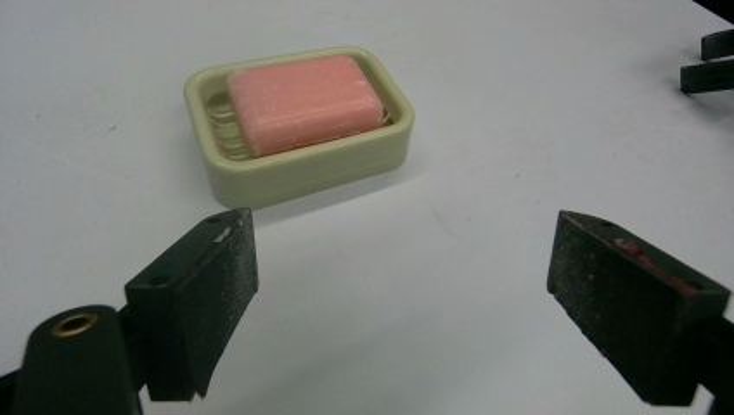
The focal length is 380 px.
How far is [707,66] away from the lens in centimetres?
31.4

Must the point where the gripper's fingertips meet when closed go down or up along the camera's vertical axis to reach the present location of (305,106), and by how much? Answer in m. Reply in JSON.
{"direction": "up", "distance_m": 0.061}

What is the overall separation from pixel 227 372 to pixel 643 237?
254 mm

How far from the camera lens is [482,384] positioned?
175 mm

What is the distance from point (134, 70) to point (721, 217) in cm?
41.9

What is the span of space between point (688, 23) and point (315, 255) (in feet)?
1.65

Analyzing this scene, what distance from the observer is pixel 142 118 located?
9.26 inches

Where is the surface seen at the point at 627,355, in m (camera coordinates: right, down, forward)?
(0.050, 0.028, 0.071)

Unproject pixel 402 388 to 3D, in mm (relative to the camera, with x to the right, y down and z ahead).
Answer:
(16, 82, 170)

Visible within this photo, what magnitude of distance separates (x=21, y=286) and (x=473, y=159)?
25.5 cm

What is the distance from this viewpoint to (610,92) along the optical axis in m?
0.32

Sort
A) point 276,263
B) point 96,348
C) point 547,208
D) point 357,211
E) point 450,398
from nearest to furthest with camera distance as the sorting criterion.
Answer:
point 96,348, point 450,398, point 276,263, point 357,211, point 547,208

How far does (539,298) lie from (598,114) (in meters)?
0.18

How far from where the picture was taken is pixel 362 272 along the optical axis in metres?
0.20

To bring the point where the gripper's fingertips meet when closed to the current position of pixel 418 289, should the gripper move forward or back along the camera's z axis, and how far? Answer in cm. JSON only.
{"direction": "forward", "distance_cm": 8.3}

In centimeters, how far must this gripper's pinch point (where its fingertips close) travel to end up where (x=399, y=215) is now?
10.8

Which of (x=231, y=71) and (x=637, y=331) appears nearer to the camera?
(x=637, y=331)

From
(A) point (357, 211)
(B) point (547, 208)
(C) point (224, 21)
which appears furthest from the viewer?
(C) point (224, 21)

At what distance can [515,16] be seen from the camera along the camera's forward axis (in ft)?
1.22

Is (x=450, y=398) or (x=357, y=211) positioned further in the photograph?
(x=357, y=211)

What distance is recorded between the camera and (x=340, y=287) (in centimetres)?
19.2

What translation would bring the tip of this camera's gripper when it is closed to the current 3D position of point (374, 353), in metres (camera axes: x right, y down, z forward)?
(-0.006, 0.061, 0.063)

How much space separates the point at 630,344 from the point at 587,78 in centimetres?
33.0

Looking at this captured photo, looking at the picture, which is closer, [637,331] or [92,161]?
[637,331]

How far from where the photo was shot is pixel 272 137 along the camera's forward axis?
0.19m

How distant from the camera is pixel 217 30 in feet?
0.97

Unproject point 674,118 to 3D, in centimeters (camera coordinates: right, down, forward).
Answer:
(26.0, -7.6, 31.5)
